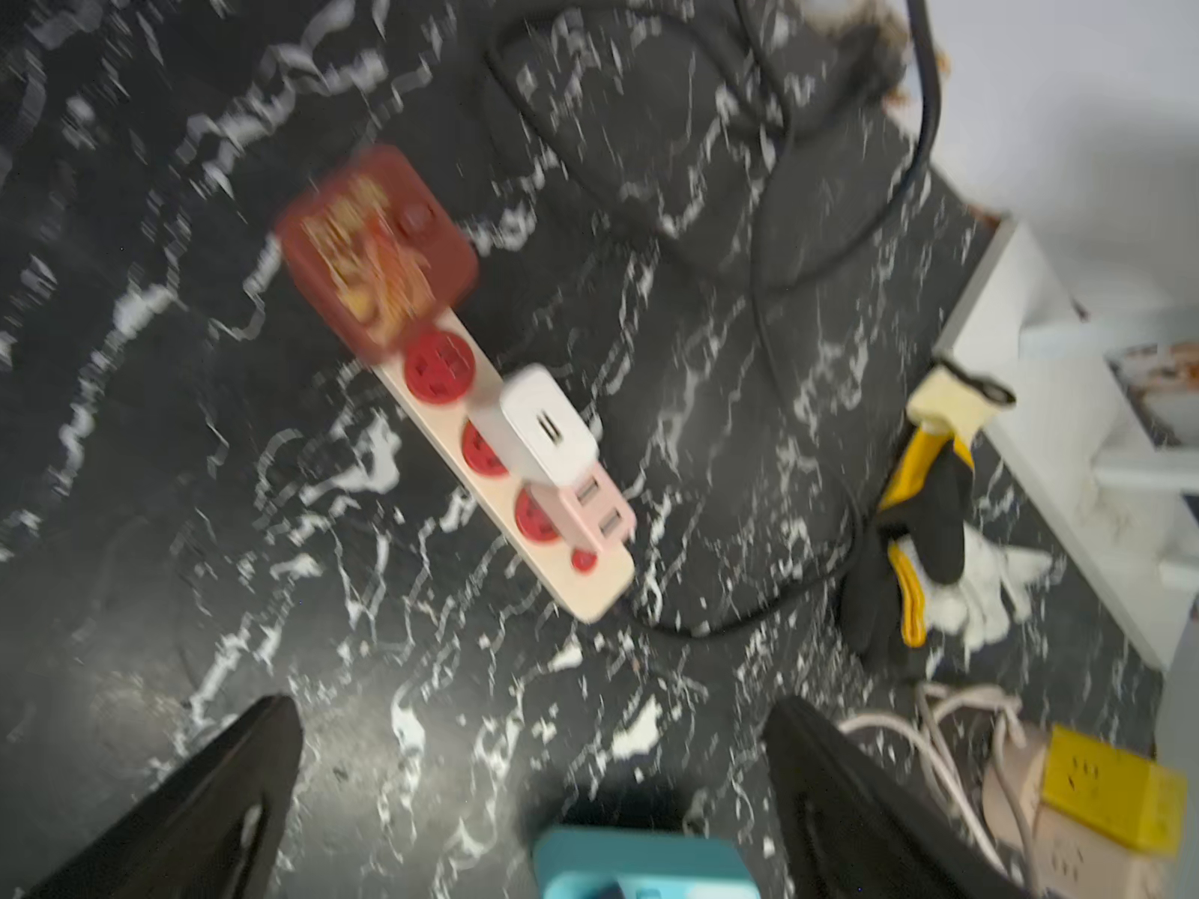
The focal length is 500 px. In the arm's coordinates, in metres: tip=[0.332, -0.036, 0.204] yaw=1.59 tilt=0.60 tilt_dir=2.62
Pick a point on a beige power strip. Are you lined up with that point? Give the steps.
Beige power strip: pixel (584, 591)
Spot straight below the gripper: (419, 550)
Gap right in the picture ≈ 0.087 m
Gap up in the picture ≈ -0.023 m
Picture right, in the arm's axes = (cos(yaw), sin(yaw)) = (cos(1.59), sin(1.59)) = (-0.019, 1.000)
Picture up, in the arm's axes = (-sin(yaw), cos(yaw)) = (-1.000, -0.019)
Move = gap right × picture right + gap up × picture up = 0.087 × (-0.019, 1.000) + (-0.023) × (-1.000, -0.019) = (0.021, 0.087) m
New position = tip + move = (0.332, -0.036) + (0.021, 0.087) = (0.353, 0.051) m
Length of the move = √(0.021² + 0.087²) = 0.089 m
Lined up (within 0.02 m)? 0.089 ≥ 0.02, so no
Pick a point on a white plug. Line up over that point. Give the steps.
White plug: pixel (529, 422)
Spot straight below the gripper: (419, 550)
Gap right in the picture ≈ 0.033 m
Gap up in the picture ≈ 0.060 m
Picture right, in the arm's axes = (cos(yaw), sin(yaw)) = (cos(1.59), sin(1.59)) = (-0.019, 1.000)
Picture up, in the arm's axes = (-sin(yaw), cos(yaw)) = (-1.000, -0.019)
Move = gap right × picture right + gap up × picture up = 0.033 × (-0.019, 1.000) + 0.060 × (-1.000, -0.019) = (-0.061, 0.032) m
New position = tip + move = (0.332, -0.036) + (-0.061, 0.032) = (0.271, -0.004) m
Length of the move = √((-0.061)² + 0.032²) = 0.069 m
Lined up already (within 0.02 m)? 0.069 ≥ 0.02, so no
